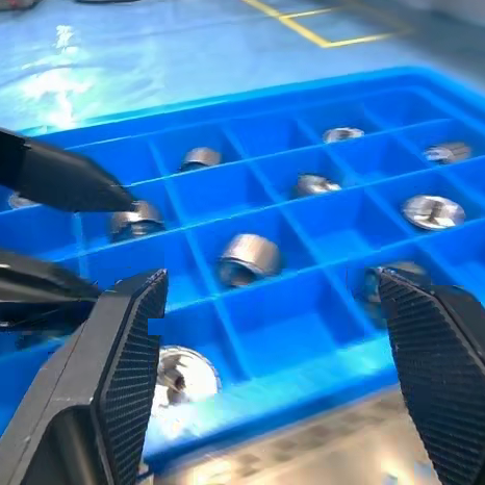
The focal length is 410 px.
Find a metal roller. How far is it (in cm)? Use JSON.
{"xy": [250, 260], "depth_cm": 21.5}
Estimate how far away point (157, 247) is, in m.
0.216
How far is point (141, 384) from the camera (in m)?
0.077
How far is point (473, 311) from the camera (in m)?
0.074
